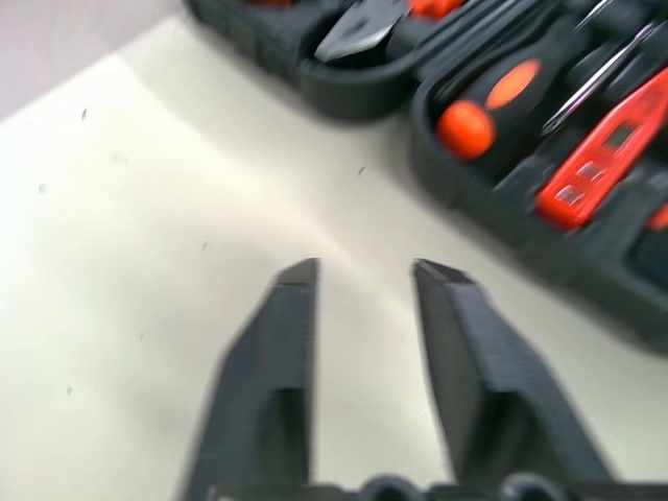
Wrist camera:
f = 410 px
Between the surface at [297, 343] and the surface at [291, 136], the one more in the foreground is the surface at [297, 343].
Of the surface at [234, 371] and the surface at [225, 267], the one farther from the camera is the surface at [225, 267].
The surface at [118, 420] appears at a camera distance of 13 centimetres.
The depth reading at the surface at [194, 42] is 20 centimetres.
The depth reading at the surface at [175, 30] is 21 centimetres.
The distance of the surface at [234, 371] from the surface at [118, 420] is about 9 centimetres.
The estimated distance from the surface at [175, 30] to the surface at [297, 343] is 21 centimetres.
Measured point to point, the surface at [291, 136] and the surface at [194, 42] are 8 centimetres apart.
